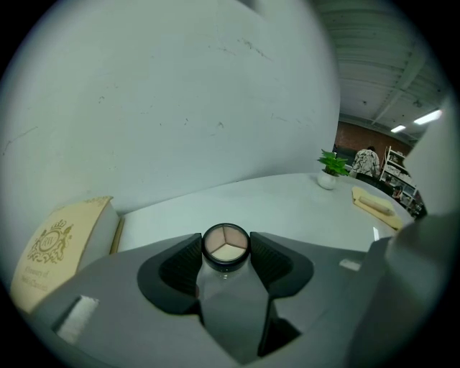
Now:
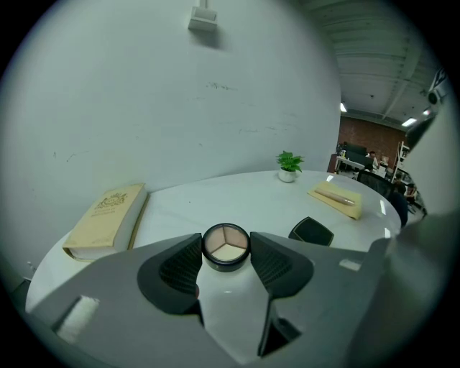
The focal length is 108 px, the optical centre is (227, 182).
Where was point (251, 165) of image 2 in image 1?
[276, 165]
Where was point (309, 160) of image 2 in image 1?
[316, 161]
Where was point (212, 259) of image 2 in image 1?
on the gripper
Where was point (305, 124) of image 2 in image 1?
[319, 123]
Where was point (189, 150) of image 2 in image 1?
[201, 132]
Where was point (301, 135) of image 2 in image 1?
[315, 134]
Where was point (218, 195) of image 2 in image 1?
[262, 218]
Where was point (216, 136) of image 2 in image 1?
[245, 115]
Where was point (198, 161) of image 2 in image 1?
[213, 154]
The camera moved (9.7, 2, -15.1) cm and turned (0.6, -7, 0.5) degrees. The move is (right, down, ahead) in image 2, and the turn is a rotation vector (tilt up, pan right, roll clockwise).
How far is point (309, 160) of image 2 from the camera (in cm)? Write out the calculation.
In image 1: (316, 161)
Lens distortion: too large to triangulate
Estimated depth ≈ 77.2 cm
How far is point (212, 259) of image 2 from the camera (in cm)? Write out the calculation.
In image 1: it moves with the camera, so can't triangulate
Estimated depth ≈ 8.9 cm
